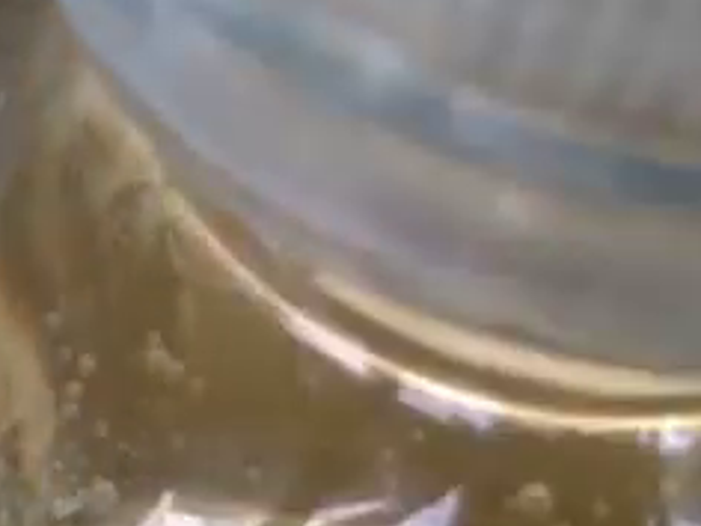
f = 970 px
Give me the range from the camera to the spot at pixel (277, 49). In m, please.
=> ~0.20 m
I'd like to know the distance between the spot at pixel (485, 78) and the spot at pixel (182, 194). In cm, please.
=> ~7 cm
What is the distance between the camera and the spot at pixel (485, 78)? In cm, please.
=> ~20 cm
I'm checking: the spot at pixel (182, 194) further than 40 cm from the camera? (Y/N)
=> N
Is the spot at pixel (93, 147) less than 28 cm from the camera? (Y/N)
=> Y
